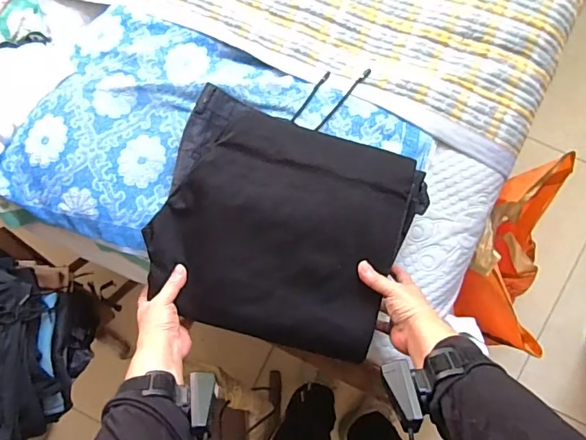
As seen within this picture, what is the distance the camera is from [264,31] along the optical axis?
77.2 centimetres

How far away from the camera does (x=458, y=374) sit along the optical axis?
463 mm

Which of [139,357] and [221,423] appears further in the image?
[221,423]

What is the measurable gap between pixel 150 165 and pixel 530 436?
0.572m

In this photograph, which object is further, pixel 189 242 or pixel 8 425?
pixel 8 425

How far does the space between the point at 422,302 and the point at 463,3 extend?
496 mm

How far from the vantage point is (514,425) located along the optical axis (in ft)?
1.247

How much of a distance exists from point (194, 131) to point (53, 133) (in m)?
0.221

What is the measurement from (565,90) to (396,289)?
96.4 centimetres

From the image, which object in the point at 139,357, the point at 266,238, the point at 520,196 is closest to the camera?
the point at 139,357

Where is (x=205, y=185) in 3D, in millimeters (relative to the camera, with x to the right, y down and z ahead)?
(-121, -47, 620)

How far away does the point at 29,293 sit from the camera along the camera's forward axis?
72.7cm

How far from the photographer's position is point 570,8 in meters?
0.738

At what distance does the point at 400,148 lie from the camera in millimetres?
709

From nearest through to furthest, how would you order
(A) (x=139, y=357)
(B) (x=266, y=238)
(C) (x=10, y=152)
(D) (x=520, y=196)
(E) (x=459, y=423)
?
(E) (x=459, y=423) → (A) (x=139, y=357) → (B) (x=266, y=238) → (C) (x=10, y=152) → (D) (x=520, y=196)

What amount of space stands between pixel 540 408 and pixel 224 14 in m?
0.722

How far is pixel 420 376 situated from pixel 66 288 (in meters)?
0.678

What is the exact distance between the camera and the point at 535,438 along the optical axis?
0.364 meters

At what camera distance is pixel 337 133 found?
2.293 feet

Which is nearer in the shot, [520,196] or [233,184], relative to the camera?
[233,184]

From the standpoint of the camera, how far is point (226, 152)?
62.5 centimetres

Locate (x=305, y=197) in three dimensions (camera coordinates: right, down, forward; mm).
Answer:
(16, -30, 617)

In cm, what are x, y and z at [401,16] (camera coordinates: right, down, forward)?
(17.7, -33.3, 75.8)
